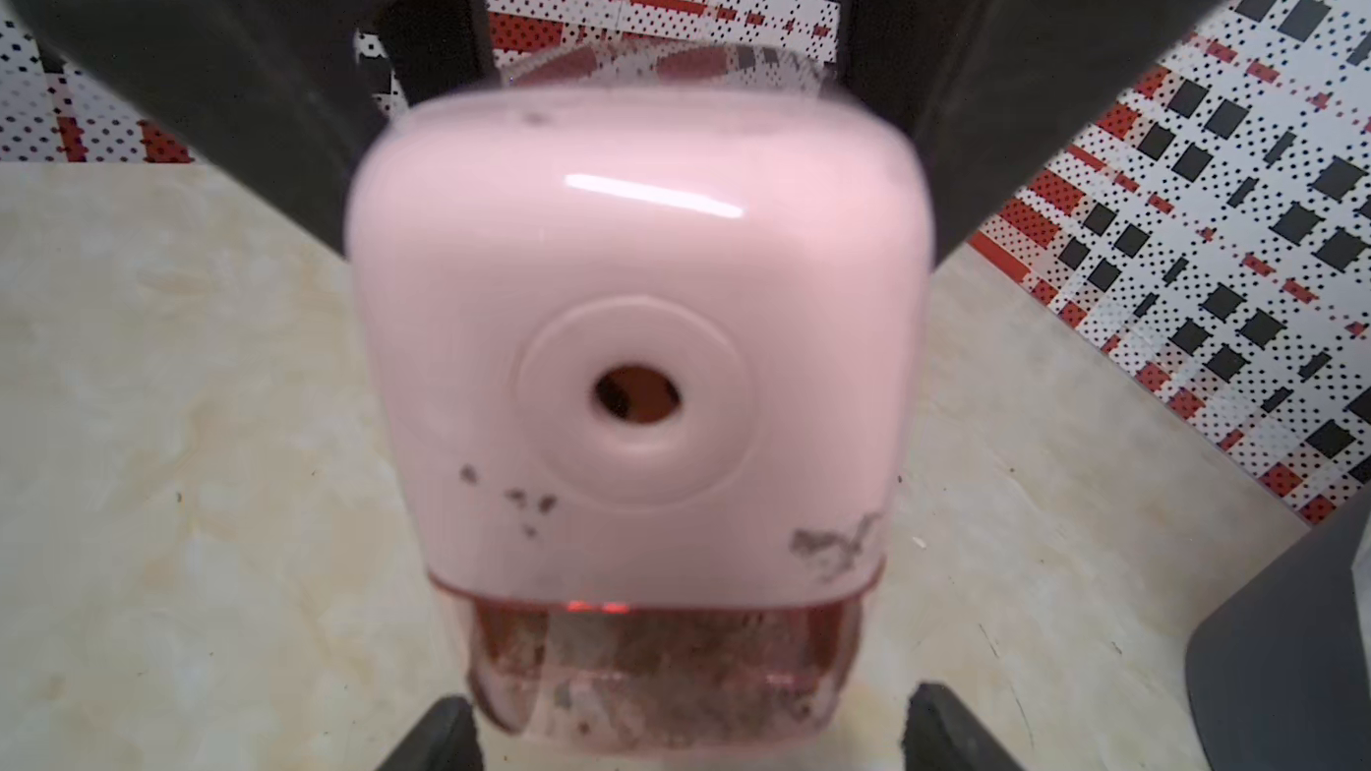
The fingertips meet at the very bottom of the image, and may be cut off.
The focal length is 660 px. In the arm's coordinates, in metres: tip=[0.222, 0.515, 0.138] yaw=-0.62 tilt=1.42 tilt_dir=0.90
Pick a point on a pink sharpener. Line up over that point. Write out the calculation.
Pink sharpener: at (642, 265)
Going straight down, the gripper lands at: (689, 745)
Gap right in the picture ~ -0.024 m
Gap up in the picture ~ 0.000 m
Picture right, in the arm's axes = (cos(yaw), sin(yaw)) = (cos(-0.62), sin(-0.62)) = (0.814, -0.581)
Picture up, in the arm's axes = (-sin(yaw), cos(yaw)) = (0.581, 0.814)
Move = gap right * picture right + gap up * picture up = -0.024 * (0.814, -0.581) + 0.000 * (0.581, 0.814) = (-0.020, 0.014) m
New position = tip + move = (0.222, 0.515) + (-0.020, 0.014) = (0.202, 0.529) m
Distance to move = sqrt((-0.020)**2 + 0.014**2) = 0.024 m
Lined up before the move (within 0.02 m)? 0.024 >= 0.02, so no
